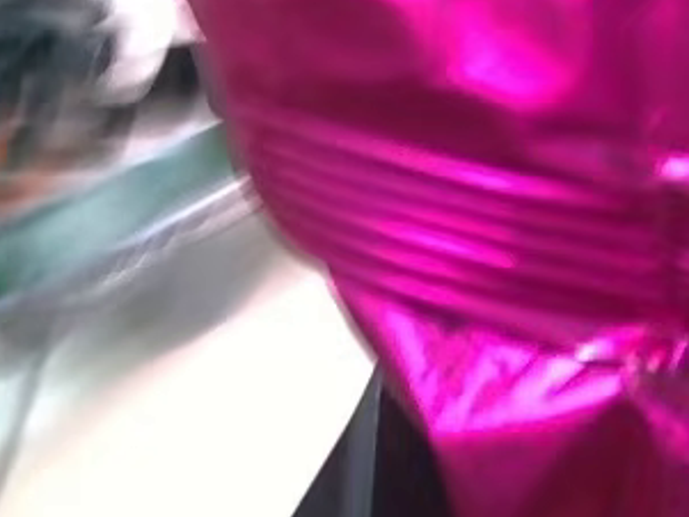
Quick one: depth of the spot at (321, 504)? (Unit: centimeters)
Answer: About 6.6 cm.
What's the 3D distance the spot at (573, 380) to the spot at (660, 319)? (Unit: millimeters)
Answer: 8 mm
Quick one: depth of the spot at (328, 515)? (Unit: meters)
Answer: Depth: 0.065 m.
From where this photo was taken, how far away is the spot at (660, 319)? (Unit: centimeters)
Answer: 6.3 cm from the camera.
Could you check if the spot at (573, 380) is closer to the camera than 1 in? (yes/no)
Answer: no
